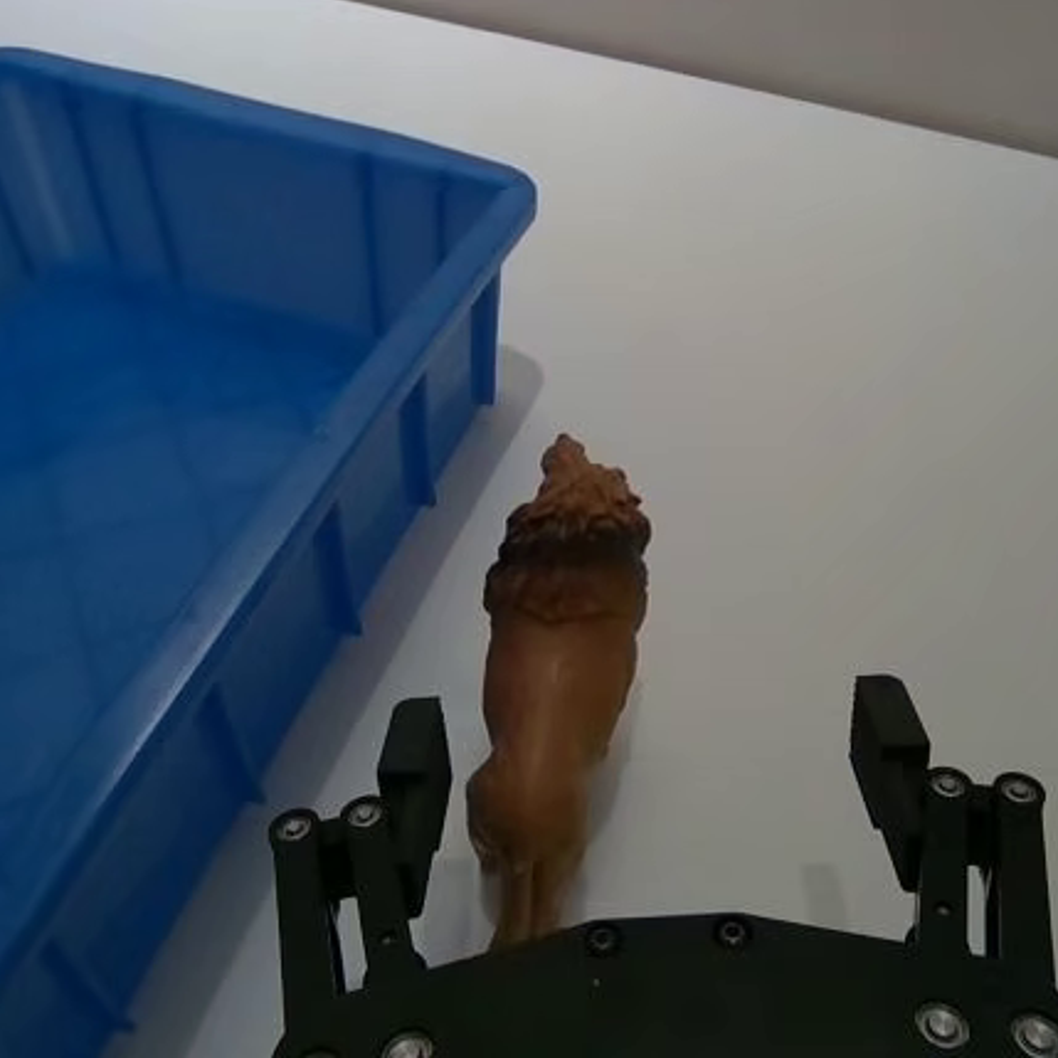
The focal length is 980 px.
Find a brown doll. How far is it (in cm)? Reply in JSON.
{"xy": [561, 639], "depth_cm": 19.1}
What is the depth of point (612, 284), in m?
0.369
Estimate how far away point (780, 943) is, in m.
0.109
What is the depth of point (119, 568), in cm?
25.5
